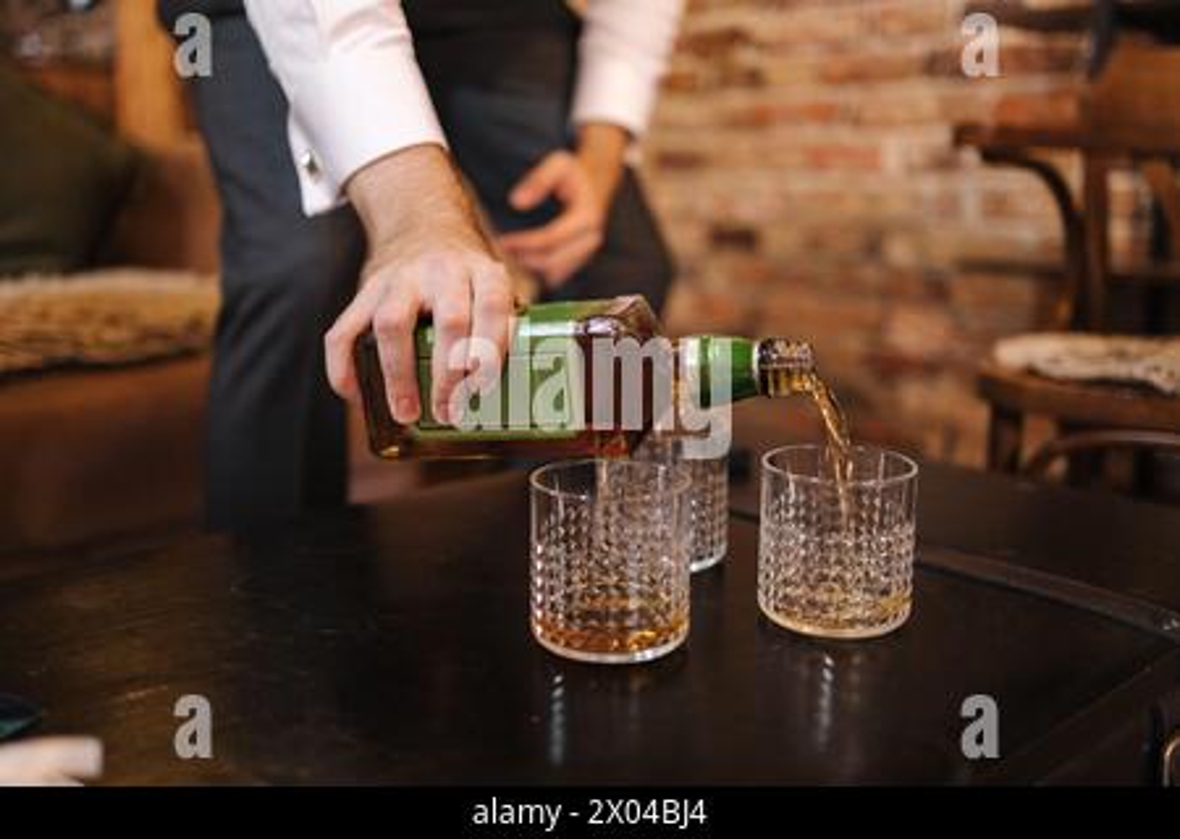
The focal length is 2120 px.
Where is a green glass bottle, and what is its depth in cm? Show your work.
Position in the image: (580, 386)
Edges: (365, 412), (811, 355)
Size in pixels = √((811 - 365)² + (412 - 355)²) = 450 px
Real size ≈ 26.0 cm
Distance = focal length · real size / size in pixels = 2120 · 26.0 / 450 = 122.5 cm
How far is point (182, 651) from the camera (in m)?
1.158
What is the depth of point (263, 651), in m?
1.158
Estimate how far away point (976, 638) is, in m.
1.180
